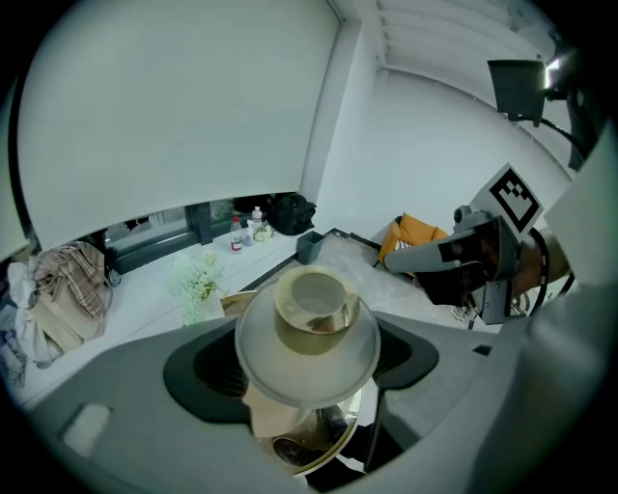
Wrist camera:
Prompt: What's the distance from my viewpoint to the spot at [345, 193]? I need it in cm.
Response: Around 195.6 centimetres

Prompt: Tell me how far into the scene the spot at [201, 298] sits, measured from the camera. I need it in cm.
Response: Around 23.7 centimetres

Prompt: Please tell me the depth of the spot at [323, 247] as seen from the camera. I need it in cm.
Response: Around 189.5 centimetres

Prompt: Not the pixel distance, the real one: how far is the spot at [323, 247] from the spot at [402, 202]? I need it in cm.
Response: Around 127.0 centimetres

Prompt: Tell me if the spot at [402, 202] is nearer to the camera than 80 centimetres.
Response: No

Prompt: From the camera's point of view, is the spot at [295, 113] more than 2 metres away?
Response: No

